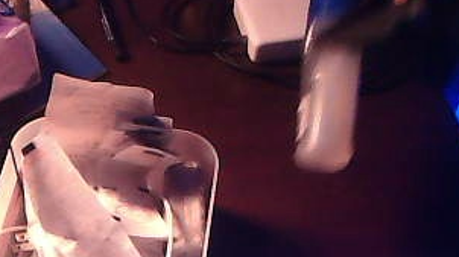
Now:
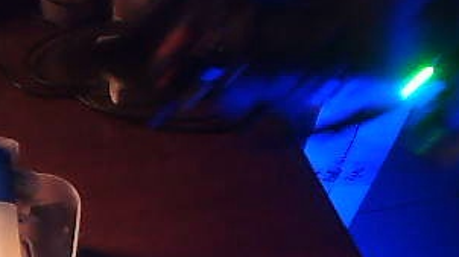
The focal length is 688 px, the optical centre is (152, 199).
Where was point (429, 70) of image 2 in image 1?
out of view
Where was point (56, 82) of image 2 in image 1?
[193, 37]
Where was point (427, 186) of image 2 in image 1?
out of view
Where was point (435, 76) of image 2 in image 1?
out of view
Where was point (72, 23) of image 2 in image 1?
out of view
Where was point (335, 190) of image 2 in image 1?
out of view
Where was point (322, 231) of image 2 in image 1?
out of view
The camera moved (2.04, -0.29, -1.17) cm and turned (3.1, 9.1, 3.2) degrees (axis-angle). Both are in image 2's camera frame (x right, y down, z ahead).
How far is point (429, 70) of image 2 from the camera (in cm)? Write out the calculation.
In image 1: out of view, so can't triangulate
Depth ≈ 31.7 cm
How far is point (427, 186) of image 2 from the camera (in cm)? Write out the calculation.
In image 1: out of view, so can't triangulate
Depth ≈ 167.0 cm
